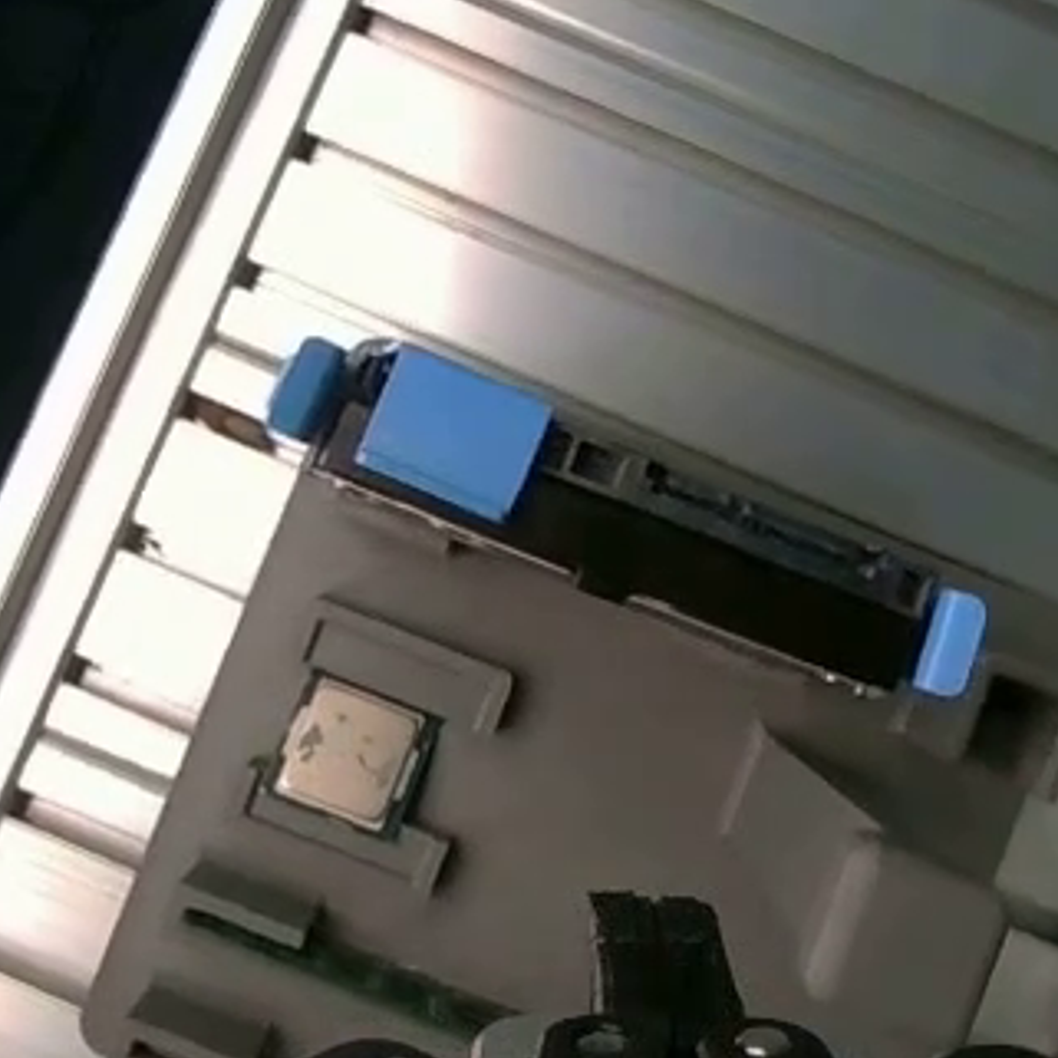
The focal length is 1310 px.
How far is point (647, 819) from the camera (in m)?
0.355
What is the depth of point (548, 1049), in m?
0.108
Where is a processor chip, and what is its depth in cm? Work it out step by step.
Position in the image: (354, 749)
Edges: (288, 730), (410, 778)
Span in the image = √((410 - 288)² + (778 - 730)²) = 131 px
Real span ≈ 3.5 cm
Distance from the camera = focal length · real span / span in the image = 1310 · 3.5 / 131 = 35.0 cm
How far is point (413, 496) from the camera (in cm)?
20.6
